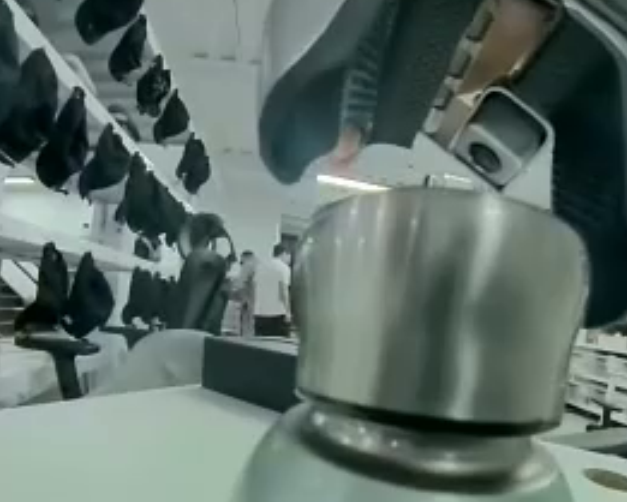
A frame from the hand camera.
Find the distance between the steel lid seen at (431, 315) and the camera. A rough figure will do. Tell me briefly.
The steel lid seen at (431, 315) appears at a camera distance of 6 cm.

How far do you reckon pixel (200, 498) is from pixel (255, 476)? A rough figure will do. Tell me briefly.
The 3D distance between pixel (200, 498) and pixel (255, 476) comes to 17 cm.

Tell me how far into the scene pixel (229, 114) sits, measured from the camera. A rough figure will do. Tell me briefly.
The z-distance from the camera to pixel (229, 114) is 404 cm.

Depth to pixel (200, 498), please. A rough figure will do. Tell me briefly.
Pixel (200, 498) appears at a camera distance of 19 cm.

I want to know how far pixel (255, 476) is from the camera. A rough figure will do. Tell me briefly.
Pixel (255, 476) appears at a camera distance of 7 cm.

